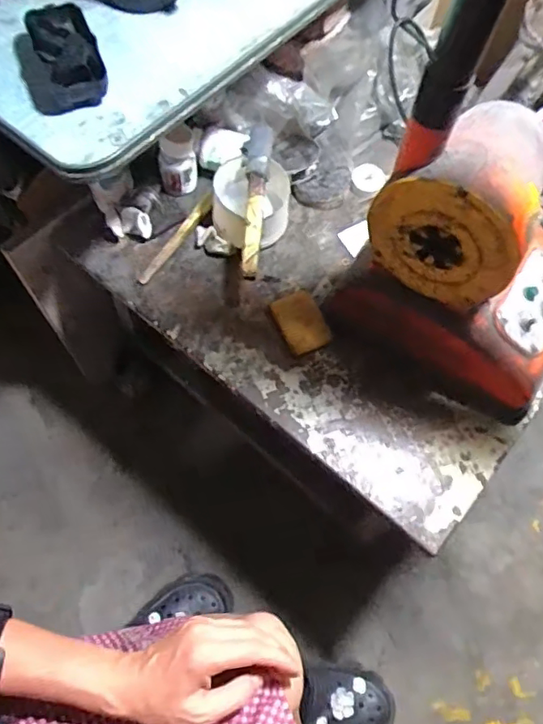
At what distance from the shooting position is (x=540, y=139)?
0.476 metres

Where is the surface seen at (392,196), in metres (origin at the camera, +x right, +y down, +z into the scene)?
(0.101, -0.139, 0.471)

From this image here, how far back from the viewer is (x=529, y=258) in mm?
569

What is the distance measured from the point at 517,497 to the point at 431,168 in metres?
0.703

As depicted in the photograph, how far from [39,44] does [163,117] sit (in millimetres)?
139

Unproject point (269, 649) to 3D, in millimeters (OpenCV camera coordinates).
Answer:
(-1, 213, 416)

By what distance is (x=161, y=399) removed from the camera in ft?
3.024

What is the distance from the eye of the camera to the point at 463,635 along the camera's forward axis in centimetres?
85.8

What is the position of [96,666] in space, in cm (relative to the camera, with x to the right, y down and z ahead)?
(-13.0, 22.6, 41.7)

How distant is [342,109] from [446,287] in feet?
1.018

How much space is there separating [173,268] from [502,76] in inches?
18.50

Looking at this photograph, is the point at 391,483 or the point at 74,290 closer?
the point at 391,483

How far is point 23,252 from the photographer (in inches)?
25.51

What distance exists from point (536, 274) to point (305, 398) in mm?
266

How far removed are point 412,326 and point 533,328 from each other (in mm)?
118

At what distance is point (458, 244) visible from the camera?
0.466 meters

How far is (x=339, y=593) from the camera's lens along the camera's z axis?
0.885m

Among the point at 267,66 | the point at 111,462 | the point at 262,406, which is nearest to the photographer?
the point at 262,406

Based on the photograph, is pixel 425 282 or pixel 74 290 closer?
pixel 425 282

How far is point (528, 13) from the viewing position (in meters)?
0.640

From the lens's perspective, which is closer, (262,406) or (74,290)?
(262,406)

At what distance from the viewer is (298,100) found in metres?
0.657

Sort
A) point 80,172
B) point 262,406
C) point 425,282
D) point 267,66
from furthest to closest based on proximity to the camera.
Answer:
point 267,66, point 262,406, point 425,282, point 80,172
